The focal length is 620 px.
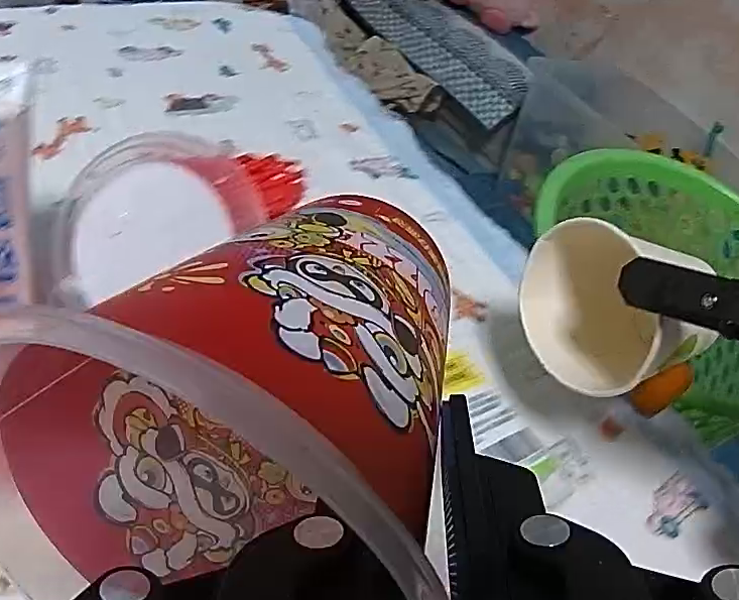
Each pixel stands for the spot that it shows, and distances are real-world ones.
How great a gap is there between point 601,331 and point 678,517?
0.377ft

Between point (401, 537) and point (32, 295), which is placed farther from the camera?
point (32, 295)

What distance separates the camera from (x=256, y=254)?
114 millimetres

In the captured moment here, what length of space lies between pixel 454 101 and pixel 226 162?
94.8cm

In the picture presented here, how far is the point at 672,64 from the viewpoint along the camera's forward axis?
999 mm

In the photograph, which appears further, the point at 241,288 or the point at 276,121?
the point at 276,121

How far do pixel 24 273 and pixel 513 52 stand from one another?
1.102 meters

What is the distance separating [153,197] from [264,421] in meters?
0.200

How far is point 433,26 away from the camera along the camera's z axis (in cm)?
119.2

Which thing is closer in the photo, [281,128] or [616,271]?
[616,271]

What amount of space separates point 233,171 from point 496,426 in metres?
0.169

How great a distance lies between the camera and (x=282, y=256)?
0.117 meters

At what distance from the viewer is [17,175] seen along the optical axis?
186 millimetres

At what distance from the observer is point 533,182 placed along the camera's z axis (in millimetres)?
987

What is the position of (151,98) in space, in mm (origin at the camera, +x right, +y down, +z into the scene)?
(-154, -137, 399)

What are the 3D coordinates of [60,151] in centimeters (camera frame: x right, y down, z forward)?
(-18.4, -8.4, 32.9)

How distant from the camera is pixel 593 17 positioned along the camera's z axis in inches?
43.74

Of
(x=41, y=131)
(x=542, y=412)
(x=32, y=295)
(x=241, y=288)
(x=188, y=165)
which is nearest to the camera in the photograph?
(x=241, y=288)

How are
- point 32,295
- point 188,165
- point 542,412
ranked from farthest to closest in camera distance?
point 542,412, point 188,165, point 32,295

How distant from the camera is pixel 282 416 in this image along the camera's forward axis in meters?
0.074

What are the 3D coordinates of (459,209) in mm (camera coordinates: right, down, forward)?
(61, -61, 415)

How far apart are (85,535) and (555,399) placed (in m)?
0.246

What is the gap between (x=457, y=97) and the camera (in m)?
1.122
